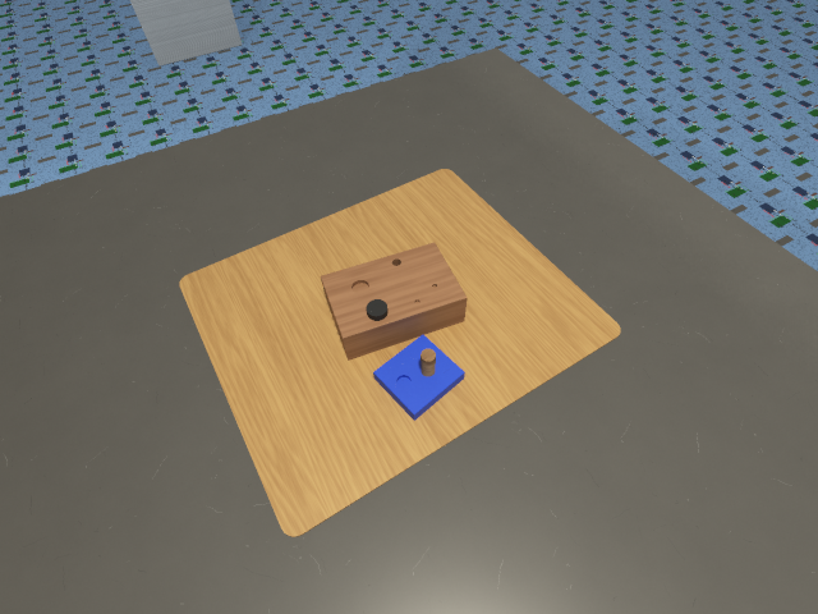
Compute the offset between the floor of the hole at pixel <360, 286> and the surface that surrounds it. 0.5cm
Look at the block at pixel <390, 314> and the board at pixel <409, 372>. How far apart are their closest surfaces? 0.7cm
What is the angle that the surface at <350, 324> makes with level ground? 0°
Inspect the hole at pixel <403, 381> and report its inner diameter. 1.4cm
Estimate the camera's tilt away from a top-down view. 37°
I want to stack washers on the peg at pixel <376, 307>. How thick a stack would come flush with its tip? 0.8cm
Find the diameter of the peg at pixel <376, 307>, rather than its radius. 2.1cm
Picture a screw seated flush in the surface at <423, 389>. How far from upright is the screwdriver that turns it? 0°
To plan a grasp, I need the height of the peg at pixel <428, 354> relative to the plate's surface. 2.9cm
